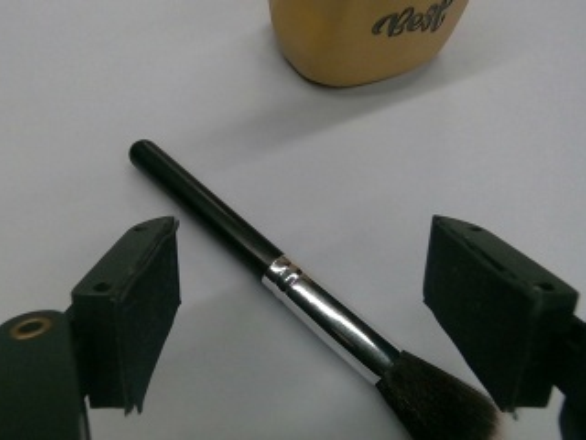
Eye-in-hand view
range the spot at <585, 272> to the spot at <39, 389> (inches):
7
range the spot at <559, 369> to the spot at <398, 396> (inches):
2
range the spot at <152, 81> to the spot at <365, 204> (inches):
4
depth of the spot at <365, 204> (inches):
6
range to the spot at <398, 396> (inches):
4
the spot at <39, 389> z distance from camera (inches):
2
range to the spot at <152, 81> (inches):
7
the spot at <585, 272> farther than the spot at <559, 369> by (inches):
3
